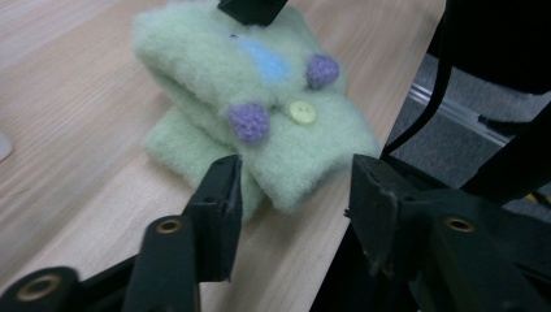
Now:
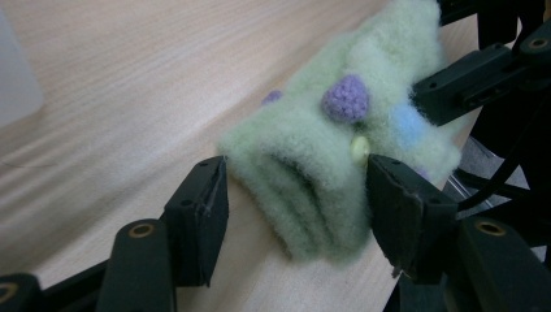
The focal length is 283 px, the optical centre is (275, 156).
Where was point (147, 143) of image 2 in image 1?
[98, 157]
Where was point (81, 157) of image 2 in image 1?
[47, 180]
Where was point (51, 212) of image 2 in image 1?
[30, 223]
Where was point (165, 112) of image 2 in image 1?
[110, 130]
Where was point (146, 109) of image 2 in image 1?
[94, 133]
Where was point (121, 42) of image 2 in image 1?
[68, 88]
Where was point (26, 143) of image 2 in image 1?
[5, 179]
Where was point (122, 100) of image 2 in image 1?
[74, 131]
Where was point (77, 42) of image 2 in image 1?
[34, 98]
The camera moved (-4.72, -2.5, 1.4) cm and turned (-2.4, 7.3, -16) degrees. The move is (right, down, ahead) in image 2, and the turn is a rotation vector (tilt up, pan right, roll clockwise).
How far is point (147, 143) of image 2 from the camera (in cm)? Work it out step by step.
In image 1: (98, 157)
Lens distortion: small
With the camera's turn undone = (98, 157) rotated by (2.4, -7.3, 16) degrees = (52, 86)
Disparity in x = 52 - 147 = -95 px
Pixels from centre = 52 - 275 = -223 px
Depth = (focal length · move right - pixels from centre · move ahead) / disparity = (283 · (-4.72) - (-223) · 1.4) / (-95) = (-1335.76 - (-312.2)) / (-95) = -1023.56 / (-95) = 10.8 cm
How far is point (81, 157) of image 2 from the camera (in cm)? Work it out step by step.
In image 1: (47, 180)
Lens distortion: small
With the camera's turn undone = (47, 180) rotated by (2.4, -7.3, 16) degrees = (-16, 93)
Disparity in x = -16 - 81 = -97 px
Pixels from centre = -16 - 275 = -291 px
Depth = (focal length · move right - pixels from centre · move ahead) / disparity = (283 · (-4.72) - (-291) · 1.4) / (-97) = (-1335.76 - (-407.4)) / (-97) = -928.36 / (-97) = 9.6 cm
